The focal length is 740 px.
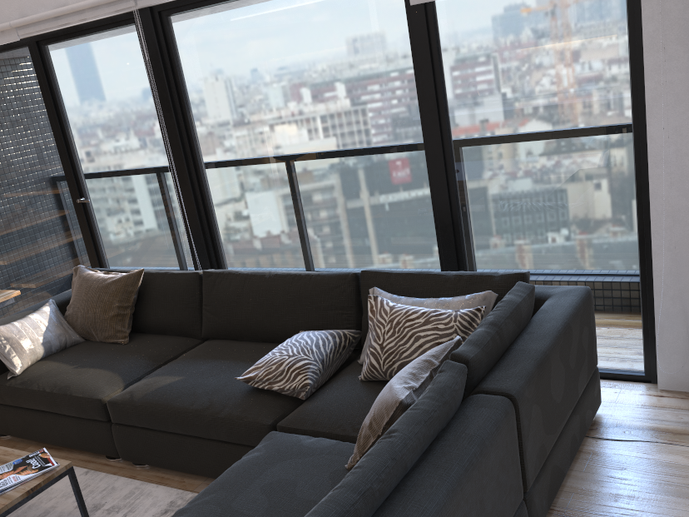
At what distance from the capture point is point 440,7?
3.32 meters

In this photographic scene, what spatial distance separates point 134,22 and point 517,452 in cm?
326

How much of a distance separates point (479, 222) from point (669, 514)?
1.58 meters

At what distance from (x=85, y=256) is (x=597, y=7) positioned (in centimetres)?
366

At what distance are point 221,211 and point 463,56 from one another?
68.7 inches

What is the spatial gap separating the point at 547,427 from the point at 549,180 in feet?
4.12

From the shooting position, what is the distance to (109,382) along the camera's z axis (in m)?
3.48

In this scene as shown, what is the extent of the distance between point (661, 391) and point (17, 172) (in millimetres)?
4349

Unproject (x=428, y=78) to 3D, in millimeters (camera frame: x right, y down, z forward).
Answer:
(388, -824, 3416)

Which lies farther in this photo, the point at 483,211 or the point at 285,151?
the point at 285,151

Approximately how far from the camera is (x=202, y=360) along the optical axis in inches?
138

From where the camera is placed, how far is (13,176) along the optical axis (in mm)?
5241

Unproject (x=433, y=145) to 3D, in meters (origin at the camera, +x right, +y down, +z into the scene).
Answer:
(0.42, -0.53, 3.51)

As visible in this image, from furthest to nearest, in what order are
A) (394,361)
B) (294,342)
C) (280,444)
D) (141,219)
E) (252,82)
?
(141,219), (252,82), (294,342), (394,361), (280,444)

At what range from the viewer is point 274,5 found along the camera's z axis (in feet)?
12.3

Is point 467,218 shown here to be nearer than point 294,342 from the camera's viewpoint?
No

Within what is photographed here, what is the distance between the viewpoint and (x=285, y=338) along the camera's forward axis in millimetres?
3546

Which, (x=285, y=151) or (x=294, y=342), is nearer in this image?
(x=294, y=342)

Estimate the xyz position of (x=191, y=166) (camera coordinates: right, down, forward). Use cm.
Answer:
(-89, -54, 433)

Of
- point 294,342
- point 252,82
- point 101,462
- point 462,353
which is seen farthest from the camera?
point 252,82

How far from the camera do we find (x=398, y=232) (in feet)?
12.5

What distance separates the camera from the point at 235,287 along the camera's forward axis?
146 inches

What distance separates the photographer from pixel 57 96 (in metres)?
4.76
